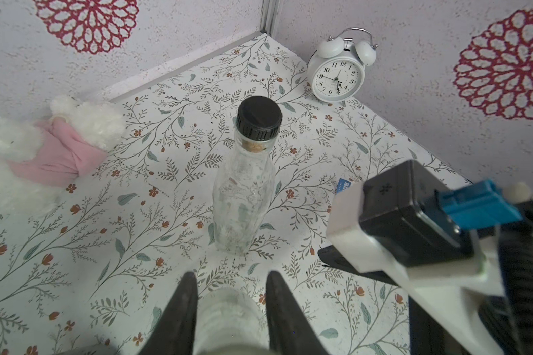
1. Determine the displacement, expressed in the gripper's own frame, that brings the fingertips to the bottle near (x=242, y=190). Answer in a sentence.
In the gripper frame, the offset from the fingertips to the bottle near (x=242, y=190) is 0.6 cm right, 2.6 cm down and 9.9 cm forward.
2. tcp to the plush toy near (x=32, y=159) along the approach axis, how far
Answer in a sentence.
Moving straight along its axis, the tool tip reaches the level of the plush toy near (x=32, y=159) after 19.1 cm.
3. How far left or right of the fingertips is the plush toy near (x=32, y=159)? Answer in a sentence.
The lateral shift required before the jaws line up with the plush toy near (x=32, y=159) is 25.7 cm left.
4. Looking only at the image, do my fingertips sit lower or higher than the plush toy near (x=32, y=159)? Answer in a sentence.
The fingertips are lower in the image.
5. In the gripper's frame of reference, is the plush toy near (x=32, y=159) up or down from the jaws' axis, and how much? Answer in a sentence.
For the arm to point straight at the plush toy near (x=32, y=159), its up/down shift in the gripper's frame is 4.6 cm down.
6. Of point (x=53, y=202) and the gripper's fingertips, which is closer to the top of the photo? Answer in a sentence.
Point (x=53, y=202) is closer to the top edge than the gripper's fingertips.
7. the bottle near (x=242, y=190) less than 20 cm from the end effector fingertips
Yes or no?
yes
